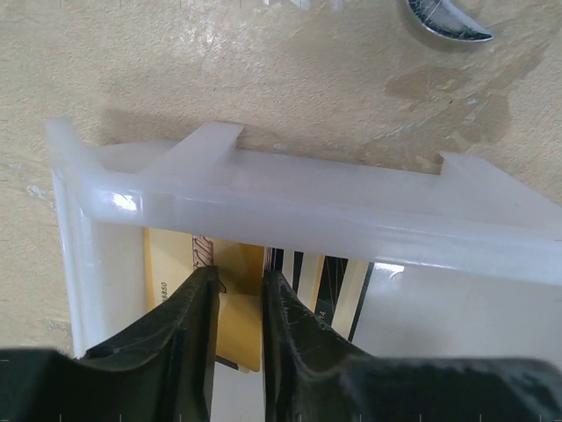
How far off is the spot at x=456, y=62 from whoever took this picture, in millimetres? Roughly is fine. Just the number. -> 138
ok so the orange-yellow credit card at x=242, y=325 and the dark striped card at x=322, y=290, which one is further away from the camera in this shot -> dark striped card
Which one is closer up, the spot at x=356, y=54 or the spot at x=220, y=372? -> spot at x=356, y=54
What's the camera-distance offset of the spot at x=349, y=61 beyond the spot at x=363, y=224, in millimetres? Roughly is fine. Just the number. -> 59
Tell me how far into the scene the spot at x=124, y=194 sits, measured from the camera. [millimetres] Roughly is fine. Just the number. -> 82
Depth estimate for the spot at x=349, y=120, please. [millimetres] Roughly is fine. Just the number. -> 147
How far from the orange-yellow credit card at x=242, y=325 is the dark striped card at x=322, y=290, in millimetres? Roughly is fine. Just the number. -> 43
